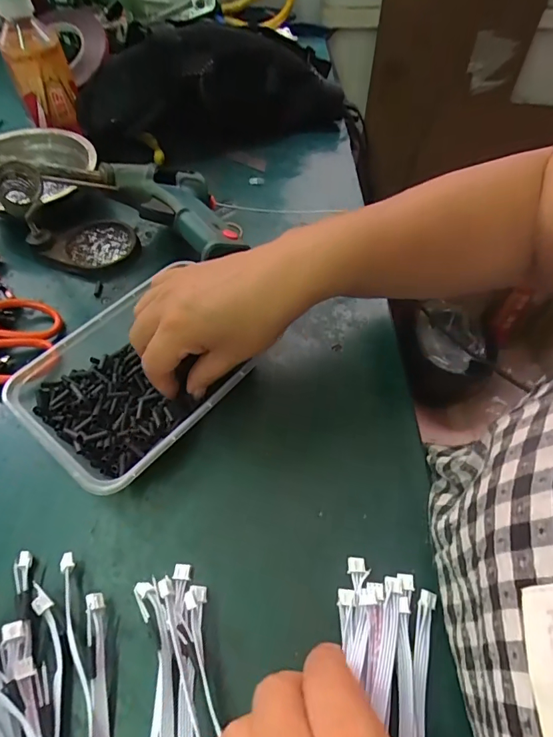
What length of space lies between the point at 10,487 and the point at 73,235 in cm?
23.4

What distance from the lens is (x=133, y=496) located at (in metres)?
0.282

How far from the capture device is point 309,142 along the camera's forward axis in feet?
1.609

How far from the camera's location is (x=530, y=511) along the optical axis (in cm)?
16.0

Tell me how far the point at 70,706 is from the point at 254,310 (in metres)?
0.223

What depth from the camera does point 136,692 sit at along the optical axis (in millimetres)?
227

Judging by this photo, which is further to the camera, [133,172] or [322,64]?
[322,64]

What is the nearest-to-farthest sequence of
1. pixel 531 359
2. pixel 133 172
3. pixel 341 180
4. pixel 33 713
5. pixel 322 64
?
pixel 33 713 < pixel 133 172 < pixel 341 180 < pixel 322 64 < pixel 531 359

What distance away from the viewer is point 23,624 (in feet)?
0.757

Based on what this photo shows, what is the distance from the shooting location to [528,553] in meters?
0.155

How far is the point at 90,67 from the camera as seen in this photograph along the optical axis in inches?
21.23

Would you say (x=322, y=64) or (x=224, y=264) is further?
(x=322, y=64)

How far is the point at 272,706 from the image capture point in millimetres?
170

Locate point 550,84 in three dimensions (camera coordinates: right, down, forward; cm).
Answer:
(40.1, -41.6, 64.8)

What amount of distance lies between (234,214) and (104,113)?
0.194 meters

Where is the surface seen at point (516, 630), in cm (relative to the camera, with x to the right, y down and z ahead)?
(8.2, 9.0, 15.1)

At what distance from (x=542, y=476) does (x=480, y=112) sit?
0.739 metres

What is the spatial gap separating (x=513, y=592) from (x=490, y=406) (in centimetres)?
105.1

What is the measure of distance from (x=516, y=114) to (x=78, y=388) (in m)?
0.791

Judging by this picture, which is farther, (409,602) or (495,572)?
(409,602)

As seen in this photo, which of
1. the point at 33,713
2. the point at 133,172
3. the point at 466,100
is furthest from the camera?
the point at 466,100

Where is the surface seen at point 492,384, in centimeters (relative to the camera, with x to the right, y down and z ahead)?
(53.5, 3.9, 109.7)

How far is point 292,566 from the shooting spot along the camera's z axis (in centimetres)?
25.4
